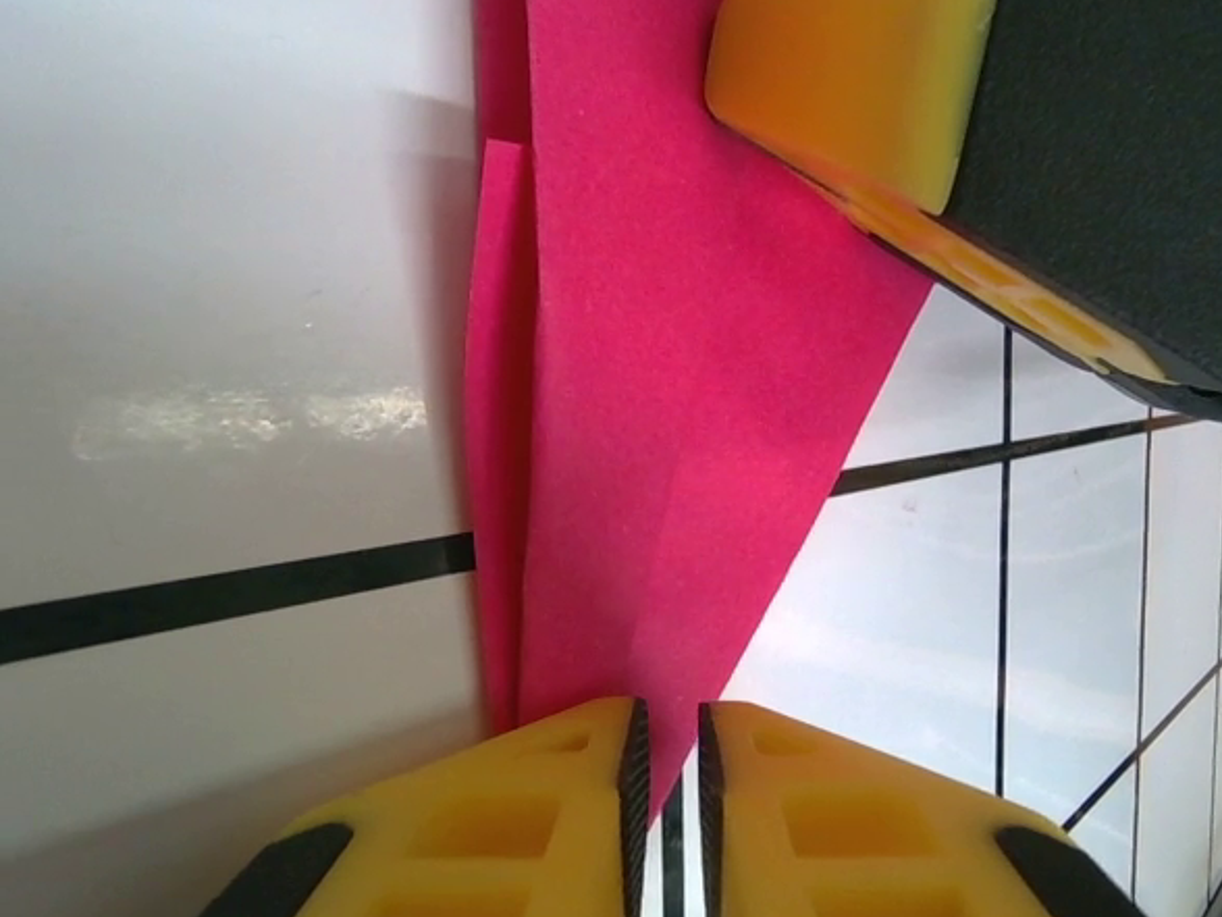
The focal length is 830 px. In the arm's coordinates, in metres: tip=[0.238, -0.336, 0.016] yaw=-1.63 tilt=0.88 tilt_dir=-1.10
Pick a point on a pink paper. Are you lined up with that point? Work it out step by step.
Pink paper: at (501, 312)
Spot straight below the gripper: (623, 716)
Error right in the picture ≈ -0.018 m
Error up in the picture ≈ 0.047 m
Picture right, in the arm's axes = (cos(yaw), sin(yaw)) = (cos(-1.63), sin(-1.63)) = (-0.059, -0.998)
Picture up, in the arm's axes = (-sin(yaw), cos(yaw)) = (0.998, -0.059)
Move = error right × picture right + error up × picture up = -0.018 × (-0.059, -0.998) + 0.047 × (0.998, -0.059) = (0.048, 0.015) m
New position = tip + move = (0.238, -0.336) + (0.048, 0.015) = (0.286, -0.321) m
Length of the move = √(0.048² + 0.015²) = 0.050 m
Lined up (within 0.02 m)? 0.050 ≥ 0.02, so no
